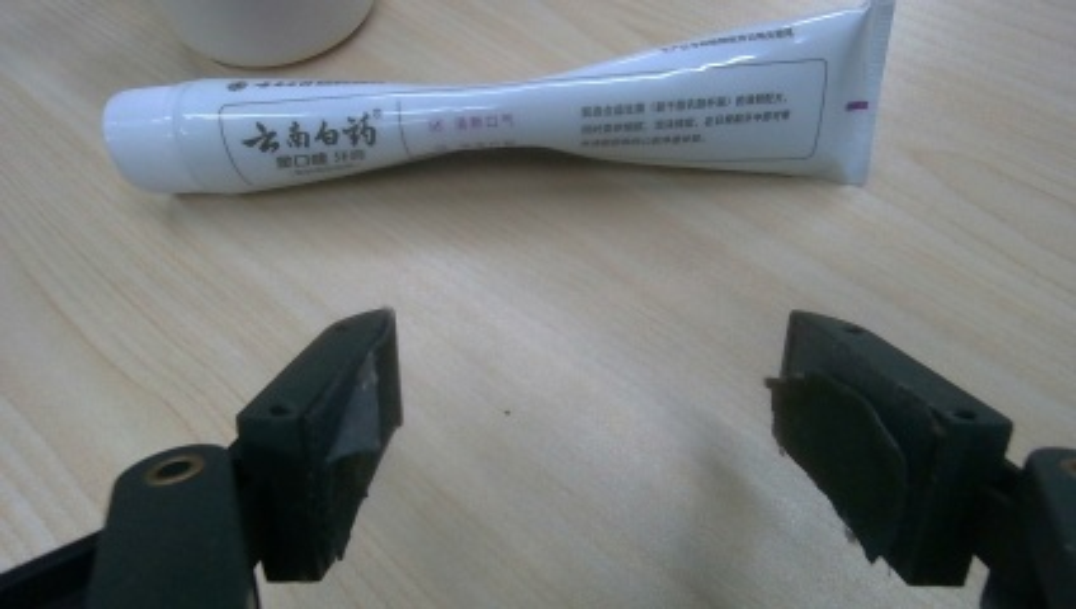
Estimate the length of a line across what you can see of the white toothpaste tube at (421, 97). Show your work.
Real size: about 19.3 cm
Edge pixels: (109, 102), (878, 92)
Apparent size = sqrt((878 - 109)^2 + (102 - 92)^2) = 769 px
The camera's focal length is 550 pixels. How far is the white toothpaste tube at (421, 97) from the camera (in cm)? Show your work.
Distance from the camera = focal length * real size / apparent size = 550 * 19.3 / 769 = 13.8 cm
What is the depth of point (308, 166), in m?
0.139
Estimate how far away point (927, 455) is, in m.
0.063
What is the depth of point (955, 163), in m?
0.159
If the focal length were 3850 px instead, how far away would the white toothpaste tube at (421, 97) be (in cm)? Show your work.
Distance from the camera = focal length * real size / apparent size = 3850 * 19.3 / 769 = 96.6 cm
